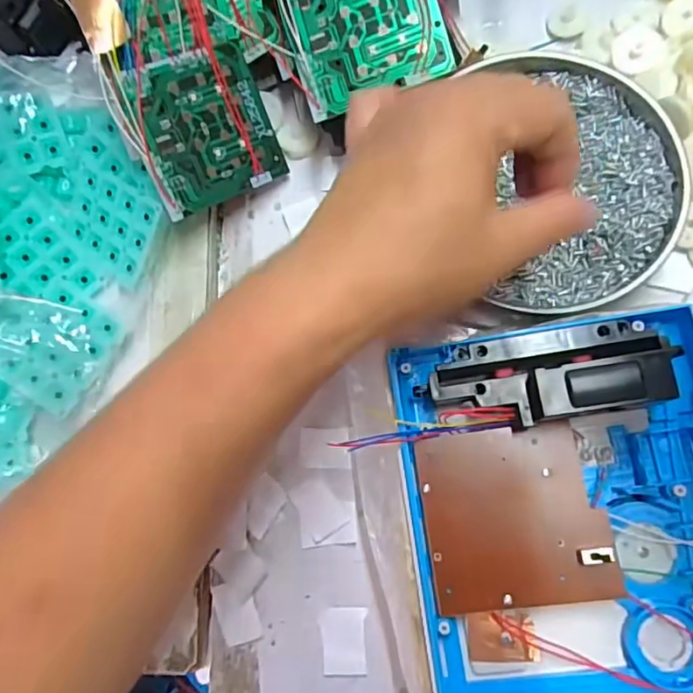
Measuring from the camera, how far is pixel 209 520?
202 mm

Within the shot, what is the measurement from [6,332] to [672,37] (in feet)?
1.263

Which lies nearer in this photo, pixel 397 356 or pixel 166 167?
pixel 397 356

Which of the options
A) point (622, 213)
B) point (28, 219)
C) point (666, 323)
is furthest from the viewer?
point (28, 219)

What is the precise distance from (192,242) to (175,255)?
12mm

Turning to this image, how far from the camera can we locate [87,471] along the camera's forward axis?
0.608 ft

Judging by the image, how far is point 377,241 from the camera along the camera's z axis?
0.190 metres

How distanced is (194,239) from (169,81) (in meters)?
0.080

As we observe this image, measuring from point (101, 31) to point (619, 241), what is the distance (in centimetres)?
26.5

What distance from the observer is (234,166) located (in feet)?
1.018

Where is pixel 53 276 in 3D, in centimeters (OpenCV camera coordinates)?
(-16.1, -3.9, 31.7)

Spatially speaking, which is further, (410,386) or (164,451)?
(410,386)

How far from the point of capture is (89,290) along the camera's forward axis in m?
0.318

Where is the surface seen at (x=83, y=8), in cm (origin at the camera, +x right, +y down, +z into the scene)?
(-12.2, -15.6, 26.7)

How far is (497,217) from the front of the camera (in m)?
0.203

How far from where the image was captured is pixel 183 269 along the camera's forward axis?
0.323 meters

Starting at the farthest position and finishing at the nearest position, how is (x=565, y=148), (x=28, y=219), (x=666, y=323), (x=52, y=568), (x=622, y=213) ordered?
(x=28, y=219), (x=622, y=213), (x=666, y=323), (x=565, y=148), (x=52, y=568)

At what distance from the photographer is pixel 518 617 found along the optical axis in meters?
0.242

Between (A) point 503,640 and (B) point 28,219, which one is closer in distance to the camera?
(A) point 503,640

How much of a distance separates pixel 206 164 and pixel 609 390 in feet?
0.728

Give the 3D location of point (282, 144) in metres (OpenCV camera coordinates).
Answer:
(-0.037, -0.115, 0.328)

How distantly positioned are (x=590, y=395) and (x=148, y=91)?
0.808 feet

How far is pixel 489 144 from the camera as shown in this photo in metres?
0.193
